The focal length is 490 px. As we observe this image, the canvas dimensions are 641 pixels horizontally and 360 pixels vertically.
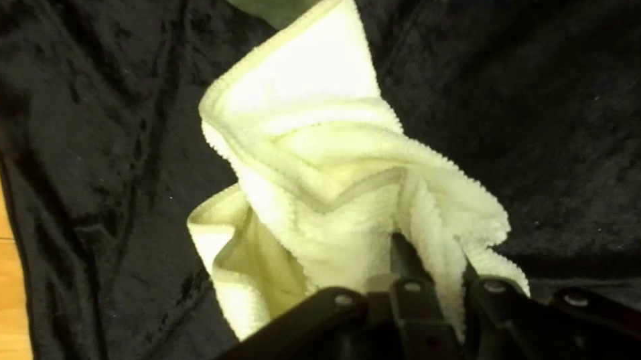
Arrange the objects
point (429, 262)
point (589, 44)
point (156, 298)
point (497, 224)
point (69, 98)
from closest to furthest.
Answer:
point (429, 262), point (497, 224), point (589, 44), point (69, 98), point (156, 298)

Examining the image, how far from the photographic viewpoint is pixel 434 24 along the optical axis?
27.5cm

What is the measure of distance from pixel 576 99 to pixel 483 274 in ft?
0.607

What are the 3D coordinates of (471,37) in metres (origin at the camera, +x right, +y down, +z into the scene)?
(0.084, -0.080, 0.275)

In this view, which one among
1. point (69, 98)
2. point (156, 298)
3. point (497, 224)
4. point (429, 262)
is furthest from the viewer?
point (156, 298)

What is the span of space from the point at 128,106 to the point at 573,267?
0.973 feet

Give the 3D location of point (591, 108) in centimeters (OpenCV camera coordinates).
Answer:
(15.5, -4.1, 27.9)

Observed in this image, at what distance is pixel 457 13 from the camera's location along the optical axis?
0.272 meters

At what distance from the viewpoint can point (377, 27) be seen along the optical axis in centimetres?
27.8

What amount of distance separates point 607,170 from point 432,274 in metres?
0.207

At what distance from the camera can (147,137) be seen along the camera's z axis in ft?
1.009

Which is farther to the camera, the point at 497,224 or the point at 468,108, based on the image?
the point at 468,108

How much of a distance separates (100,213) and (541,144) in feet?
0.924

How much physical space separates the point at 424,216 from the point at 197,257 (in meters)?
0.216

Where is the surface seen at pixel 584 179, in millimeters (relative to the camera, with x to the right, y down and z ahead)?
(159, 0, 291)

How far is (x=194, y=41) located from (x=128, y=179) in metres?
0.097

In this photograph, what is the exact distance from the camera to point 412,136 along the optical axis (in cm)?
29.4

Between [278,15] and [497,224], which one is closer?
[497,224]

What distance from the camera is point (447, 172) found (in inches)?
6.63

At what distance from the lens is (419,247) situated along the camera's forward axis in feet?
0.487

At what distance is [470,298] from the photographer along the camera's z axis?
12.5 cm

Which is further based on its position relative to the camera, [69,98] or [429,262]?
[69,98]

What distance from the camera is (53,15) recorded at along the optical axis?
0.296m
